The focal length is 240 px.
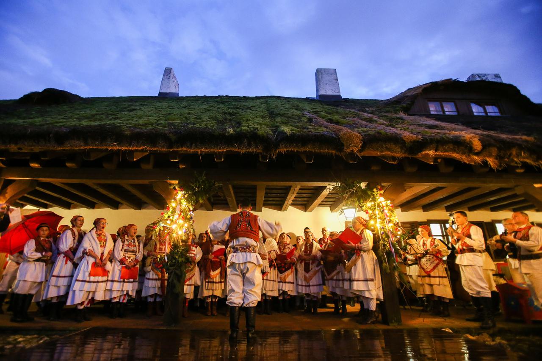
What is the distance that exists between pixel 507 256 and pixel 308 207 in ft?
16.9

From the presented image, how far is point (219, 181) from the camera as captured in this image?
16.0ft

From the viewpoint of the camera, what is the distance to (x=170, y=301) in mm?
4168

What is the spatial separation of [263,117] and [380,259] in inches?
147

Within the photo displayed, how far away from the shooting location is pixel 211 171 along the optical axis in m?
4.84

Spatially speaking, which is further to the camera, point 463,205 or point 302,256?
point 463,205

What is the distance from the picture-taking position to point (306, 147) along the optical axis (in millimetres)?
4215

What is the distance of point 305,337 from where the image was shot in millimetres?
3520

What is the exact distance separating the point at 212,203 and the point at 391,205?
5.79m

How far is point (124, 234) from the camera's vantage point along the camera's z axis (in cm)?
530

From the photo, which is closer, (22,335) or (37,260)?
(22,335)

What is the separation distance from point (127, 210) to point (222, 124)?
6326mm

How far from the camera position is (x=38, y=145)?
13.8ft

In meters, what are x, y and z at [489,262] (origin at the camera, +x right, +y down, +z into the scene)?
(5.30, 1.98, 5.86)

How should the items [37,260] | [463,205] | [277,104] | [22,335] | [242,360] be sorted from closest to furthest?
[242,360]
[22,335]
[37,260]
[277,104]
[463,205]

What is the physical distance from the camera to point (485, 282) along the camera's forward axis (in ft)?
14.5

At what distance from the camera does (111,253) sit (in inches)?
199

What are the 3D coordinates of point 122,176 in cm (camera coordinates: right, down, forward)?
(-299, -8, 484)

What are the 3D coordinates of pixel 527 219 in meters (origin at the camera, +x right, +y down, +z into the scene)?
(4.75, 0.72, 4.46)

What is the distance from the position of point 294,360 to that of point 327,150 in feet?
10.1

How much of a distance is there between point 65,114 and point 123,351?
5343mm

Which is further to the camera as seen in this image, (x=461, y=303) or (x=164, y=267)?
(x=461, y=303)

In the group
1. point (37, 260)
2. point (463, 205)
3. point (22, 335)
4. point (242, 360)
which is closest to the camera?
point (242, 360)
